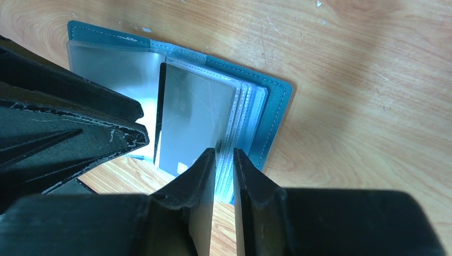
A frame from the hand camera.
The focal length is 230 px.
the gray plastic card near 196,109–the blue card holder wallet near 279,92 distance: 54 millimetres.
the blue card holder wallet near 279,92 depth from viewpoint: 135 millimetres.
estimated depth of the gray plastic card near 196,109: 150 millimetres.
